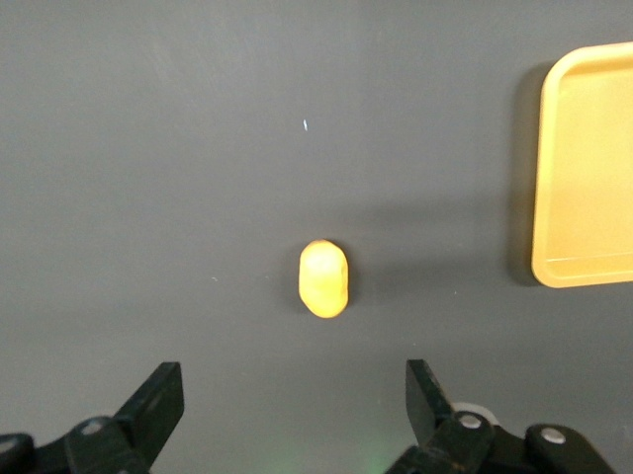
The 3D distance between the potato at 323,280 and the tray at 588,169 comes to 331 millimetres.
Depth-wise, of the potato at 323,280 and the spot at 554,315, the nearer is the potato at 323,280.
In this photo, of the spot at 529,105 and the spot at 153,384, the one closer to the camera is the spot at 153,384.
